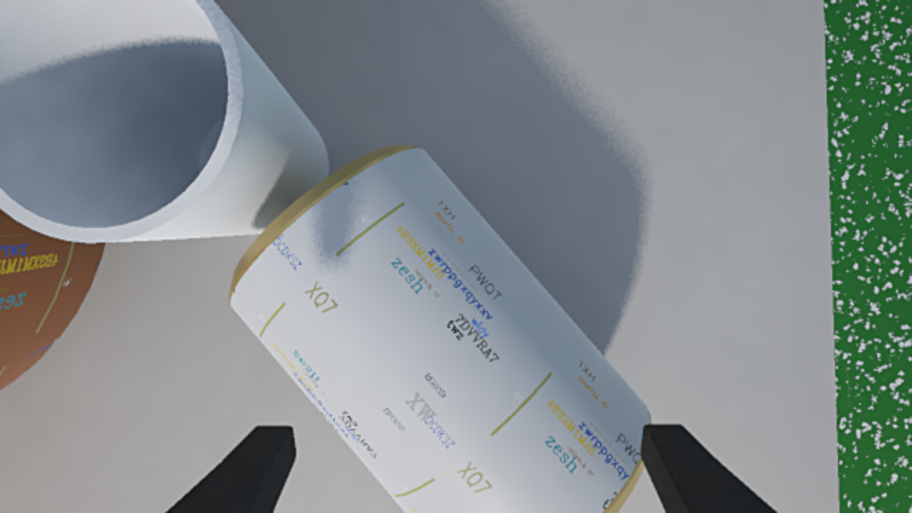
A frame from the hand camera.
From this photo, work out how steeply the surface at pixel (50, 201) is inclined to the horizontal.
About 86°.
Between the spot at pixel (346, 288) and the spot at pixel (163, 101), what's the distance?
About 9.8 centimeters.
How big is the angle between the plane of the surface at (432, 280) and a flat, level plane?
About 26°.
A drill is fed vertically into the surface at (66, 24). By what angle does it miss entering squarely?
About 86°.
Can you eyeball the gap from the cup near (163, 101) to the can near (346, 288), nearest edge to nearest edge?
About 0.9 centimeters.
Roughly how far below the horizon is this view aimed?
About 88°.
